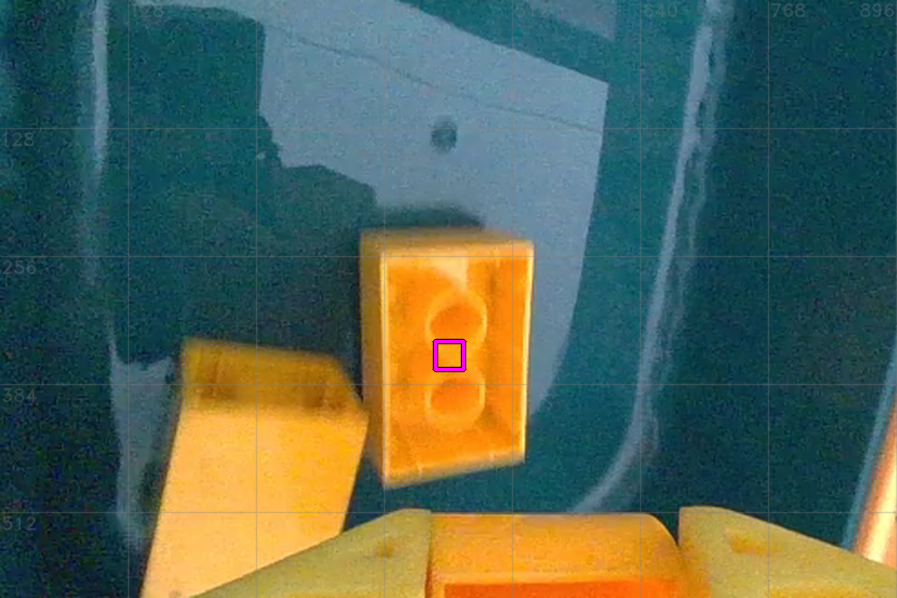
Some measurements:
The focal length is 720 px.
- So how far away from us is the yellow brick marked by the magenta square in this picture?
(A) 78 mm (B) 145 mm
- (B) 145 mm
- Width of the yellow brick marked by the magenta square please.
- 33 mm.
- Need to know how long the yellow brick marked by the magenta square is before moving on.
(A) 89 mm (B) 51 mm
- (B) 51 mm
